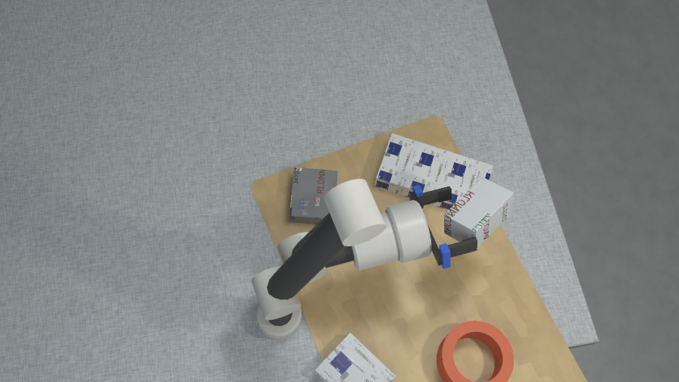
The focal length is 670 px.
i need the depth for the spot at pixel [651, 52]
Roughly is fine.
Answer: The spot at pixel [651, 52] sits about 2.27 m away.
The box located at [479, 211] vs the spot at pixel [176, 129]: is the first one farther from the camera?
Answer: no
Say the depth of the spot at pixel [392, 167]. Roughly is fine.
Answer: Maybe 1.16 m.
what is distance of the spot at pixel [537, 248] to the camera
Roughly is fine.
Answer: 1.15 m from the camera.
